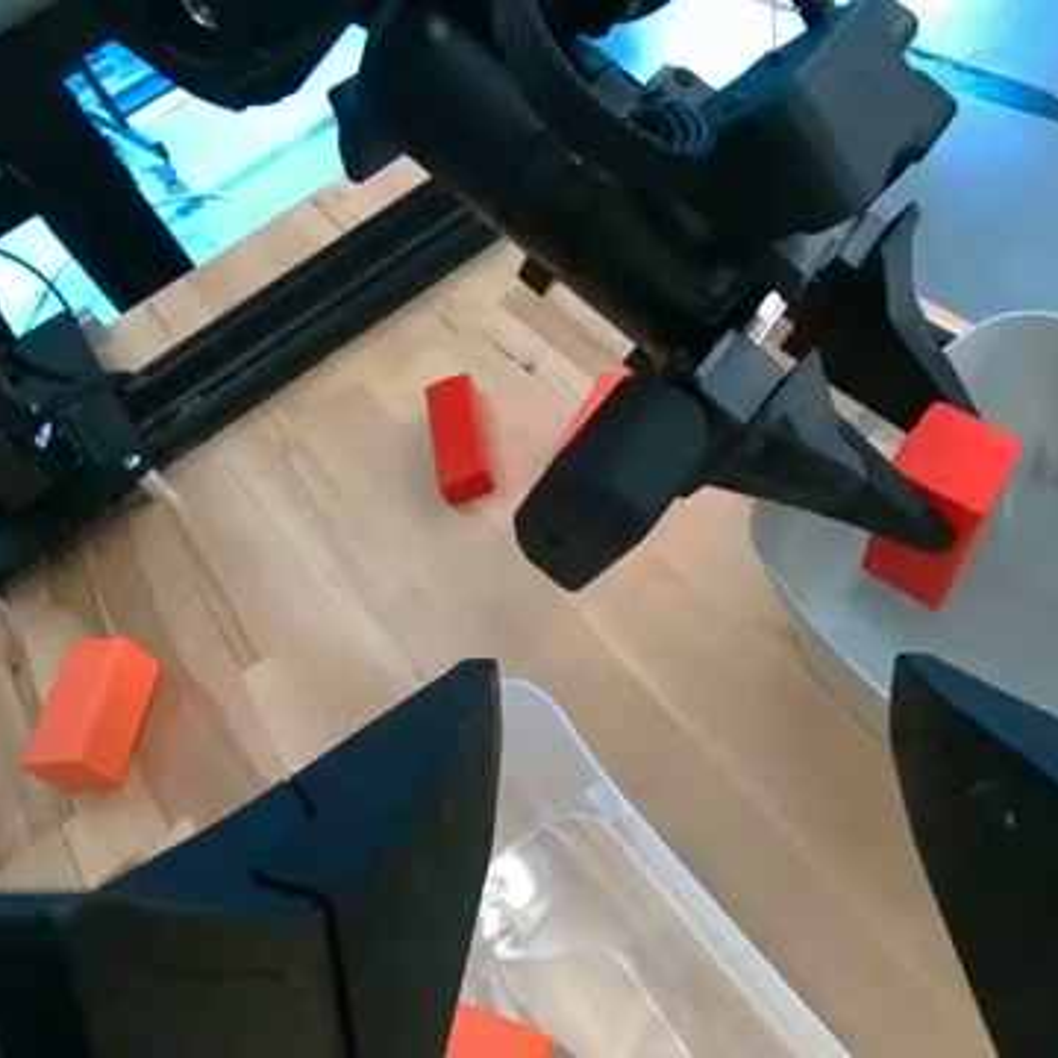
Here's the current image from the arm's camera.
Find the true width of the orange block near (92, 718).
That'd be about 4 centimetres.

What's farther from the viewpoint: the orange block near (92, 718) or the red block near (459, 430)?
The red block sits farther back.

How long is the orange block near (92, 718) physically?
I make the orange block near (92, 718) about 7 centimetres.

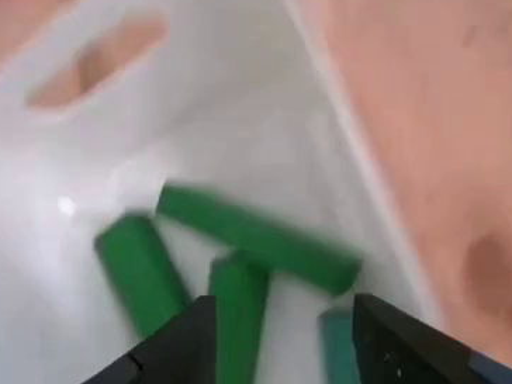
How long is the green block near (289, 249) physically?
I make the green block near (289, 249) about 8 centimetres.

